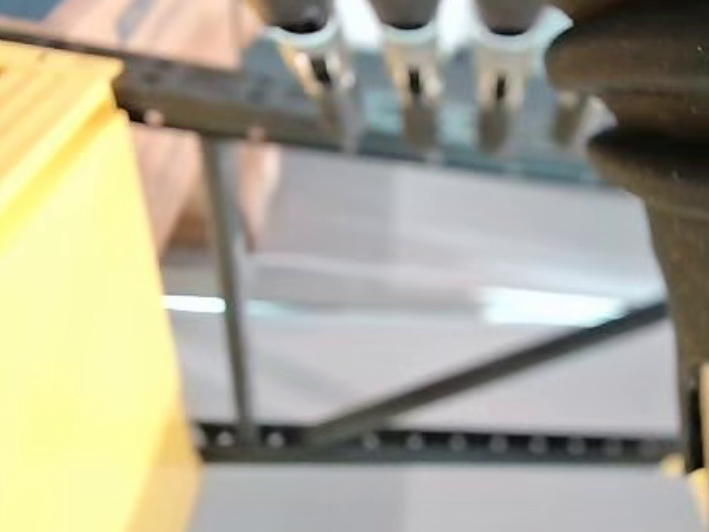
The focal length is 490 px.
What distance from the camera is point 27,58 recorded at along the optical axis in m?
0.283

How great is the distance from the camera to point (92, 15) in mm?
437

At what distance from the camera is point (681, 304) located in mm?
67

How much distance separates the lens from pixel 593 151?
69 millimetres

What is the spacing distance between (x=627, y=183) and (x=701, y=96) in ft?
0.053

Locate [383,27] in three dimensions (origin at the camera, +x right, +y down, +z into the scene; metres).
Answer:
(0.007, -0.055, 0.112)

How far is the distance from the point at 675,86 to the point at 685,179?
11 millimetres

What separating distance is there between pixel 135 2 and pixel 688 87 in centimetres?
56.3

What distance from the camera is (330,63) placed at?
0.465 feet

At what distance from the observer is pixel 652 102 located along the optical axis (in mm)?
55

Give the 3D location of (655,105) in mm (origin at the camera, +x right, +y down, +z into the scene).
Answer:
(37, -20, 55)

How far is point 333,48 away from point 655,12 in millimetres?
100

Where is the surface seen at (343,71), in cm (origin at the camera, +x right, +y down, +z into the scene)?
(-0.3, -5.8, 14.8)

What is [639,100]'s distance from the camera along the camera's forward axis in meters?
0.057

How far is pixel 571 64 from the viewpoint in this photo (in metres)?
0.065

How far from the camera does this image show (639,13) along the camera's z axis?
5.1 centimetres

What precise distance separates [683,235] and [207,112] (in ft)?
0.943
